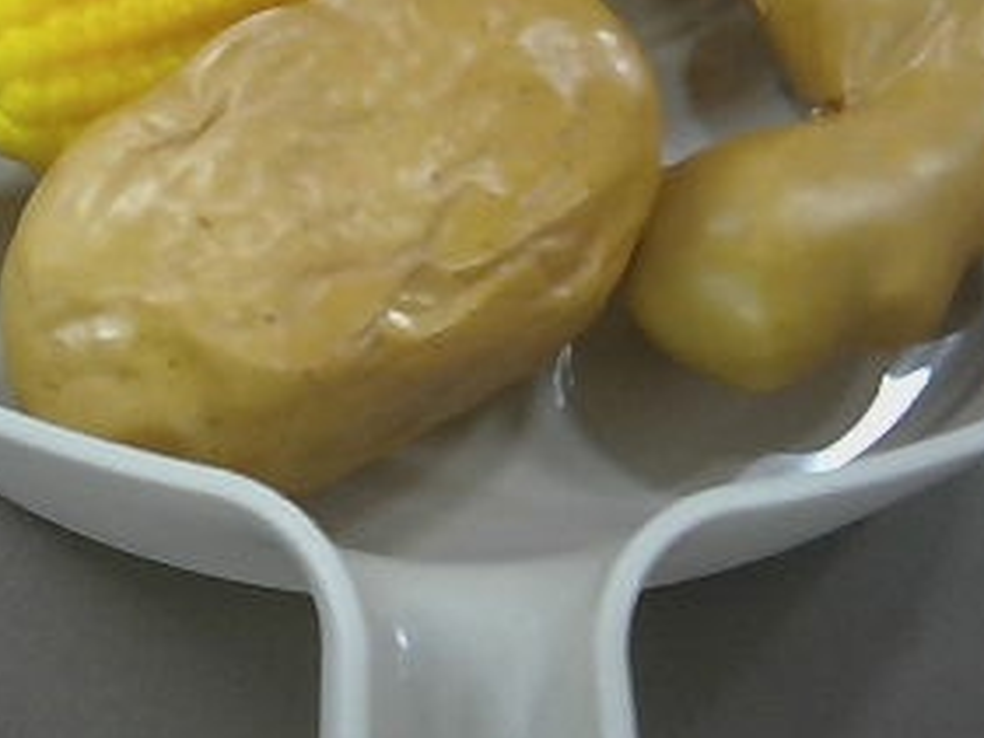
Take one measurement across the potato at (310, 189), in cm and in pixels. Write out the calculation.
True span ≈ 5.6 cm
Endpoints: (224, 37), (441, 420)
Apparent span = √((441 - 224)² + (420 - 37)²) = 440 px
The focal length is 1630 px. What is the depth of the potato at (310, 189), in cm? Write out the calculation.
Depth = focal length × true span / apparent span = 1630 × 5.6 / 440 = 20.7 cm
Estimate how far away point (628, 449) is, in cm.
23.5
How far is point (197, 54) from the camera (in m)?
0.210
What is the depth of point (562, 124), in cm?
20.5
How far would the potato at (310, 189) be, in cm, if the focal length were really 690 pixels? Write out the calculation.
Depth = focal length × true span / apparent span = 690 × 5.6 / 440 = 8.8 cm
